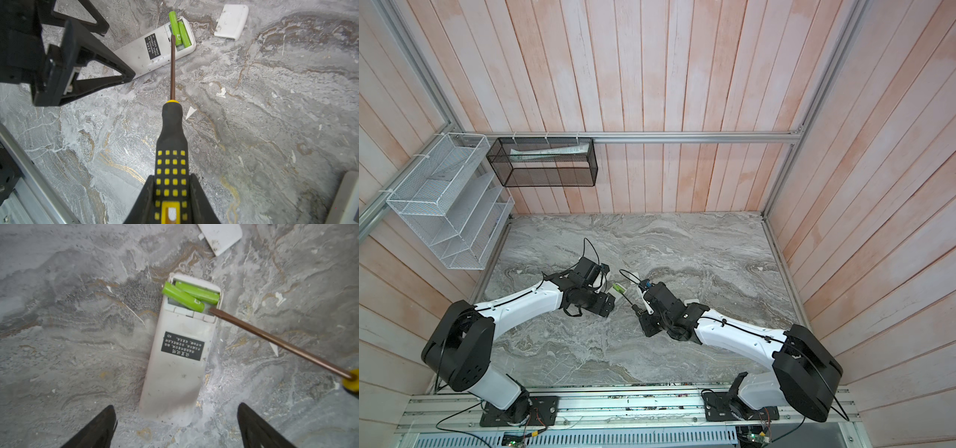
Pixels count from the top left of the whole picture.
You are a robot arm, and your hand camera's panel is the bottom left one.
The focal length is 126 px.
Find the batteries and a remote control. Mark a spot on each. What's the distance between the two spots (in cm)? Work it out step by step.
Batteries: pixel (183, 298), depth ≈ 11.0 cm
Remote control: pixel (174, 371), depth ≈ 11.7 cm
Gap in the image plane ≈ 6.1 cm
Depth gap = 11.7 - 11.0 = 0.7 cm
Distance = √(gap in the image plane² + depth gap²) = √(6.1² + 0.7²) = 6.1 cm
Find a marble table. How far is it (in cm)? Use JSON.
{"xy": [58, 340], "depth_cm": 12.3}
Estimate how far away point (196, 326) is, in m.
0.12
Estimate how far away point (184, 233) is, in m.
0.12
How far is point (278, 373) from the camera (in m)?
0.14
